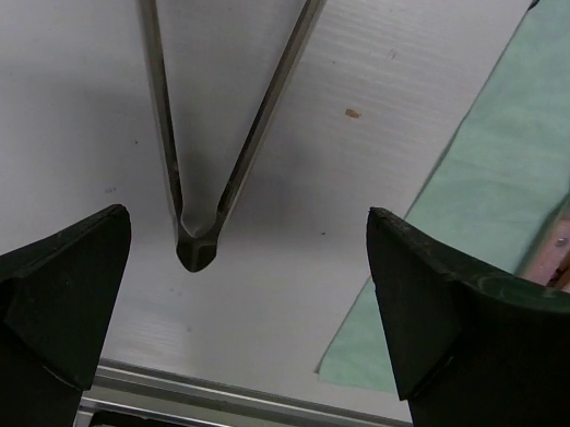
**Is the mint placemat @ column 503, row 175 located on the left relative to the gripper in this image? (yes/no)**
no

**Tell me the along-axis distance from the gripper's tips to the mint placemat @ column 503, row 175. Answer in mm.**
44 mm

